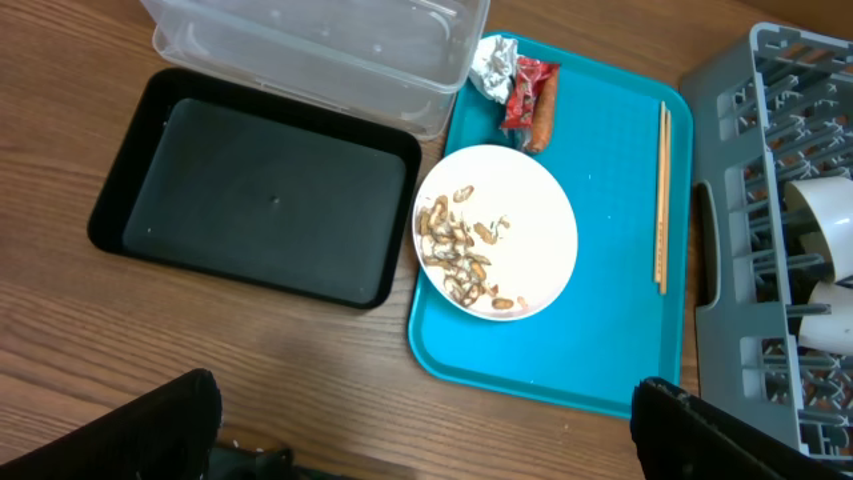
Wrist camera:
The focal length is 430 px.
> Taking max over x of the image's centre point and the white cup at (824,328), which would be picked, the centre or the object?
The object.
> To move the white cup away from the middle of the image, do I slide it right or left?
Right.
